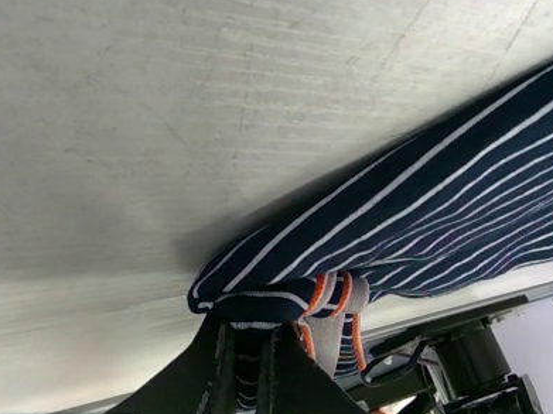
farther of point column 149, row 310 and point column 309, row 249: Point column 149, row 310.
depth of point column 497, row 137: 4.2 inches.
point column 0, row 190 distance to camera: 3.1 inches.
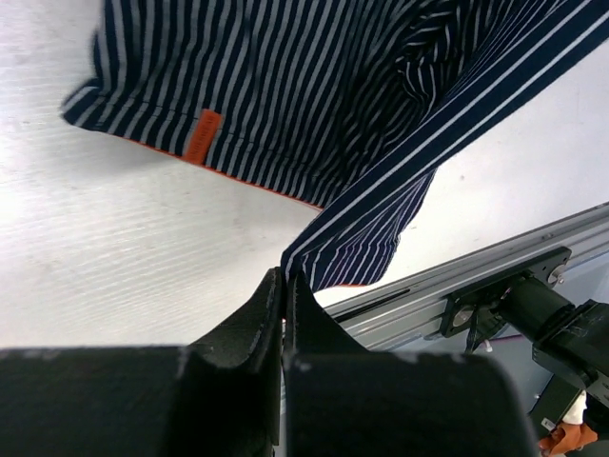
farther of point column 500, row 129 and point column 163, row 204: Point column 500, row 129.
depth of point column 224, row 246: 9.5 inches.
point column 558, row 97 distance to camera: 12.2 inches.
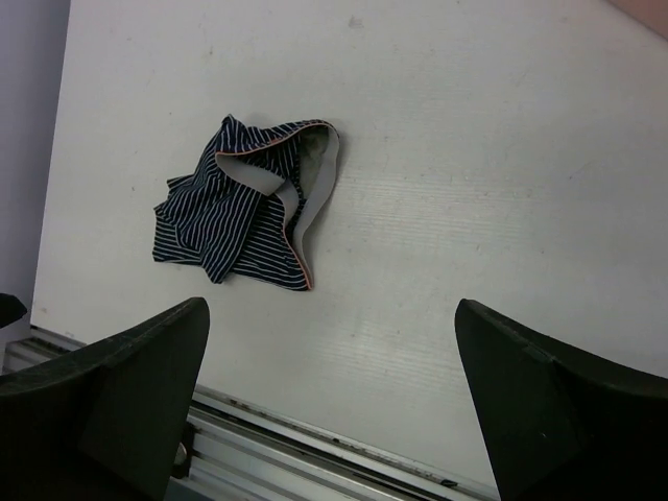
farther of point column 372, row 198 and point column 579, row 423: Point column 372, row 198.
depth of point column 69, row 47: 24.8 inches.
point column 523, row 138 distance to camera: 14.6 inches.
